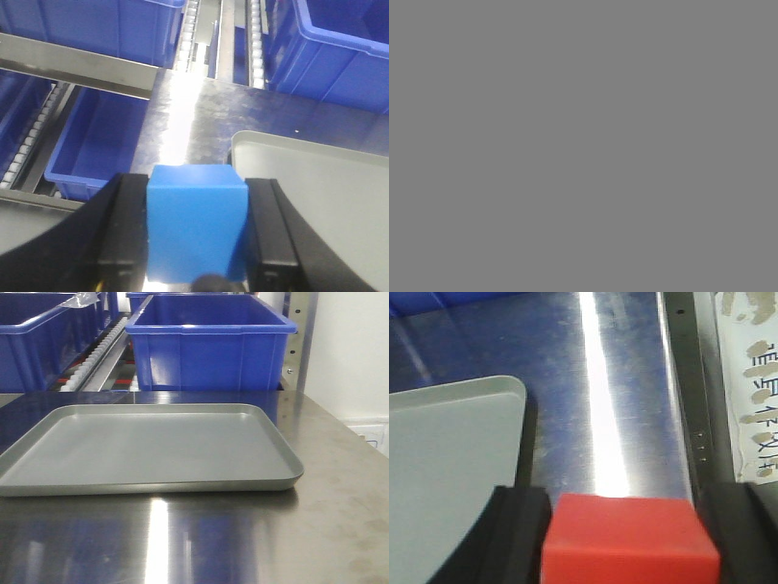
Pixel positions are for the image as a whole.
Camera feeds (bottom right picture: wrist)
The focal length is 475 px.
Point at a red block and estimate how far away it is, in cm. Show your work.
Location: (628, 571)
Opposite edges: (542, 563), (719, 563)
Apparent size = 719 - 542 = 177 px
Physical size ≈ 3.3 cm
Distance = focal length · physical size / apparent size = 475 · 3.3 / 177 = 8.9 cm
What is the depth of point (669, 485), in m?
0.363
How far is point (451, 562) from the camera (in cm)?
8.5
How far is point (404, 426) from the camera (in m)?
0.459
